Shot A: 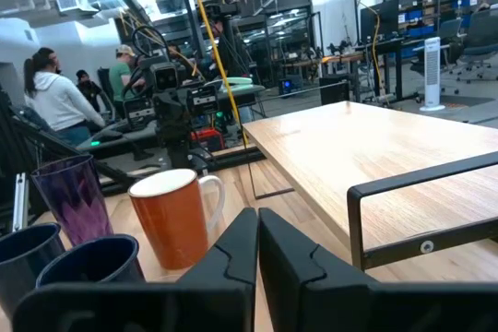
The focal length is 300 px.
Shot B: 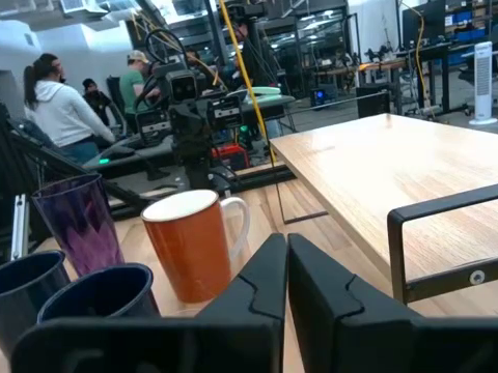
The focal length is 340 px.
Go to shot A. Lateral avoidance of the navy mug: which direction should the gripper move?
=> Right.
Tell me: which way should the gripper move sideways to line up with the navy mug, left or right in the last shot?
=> Left.
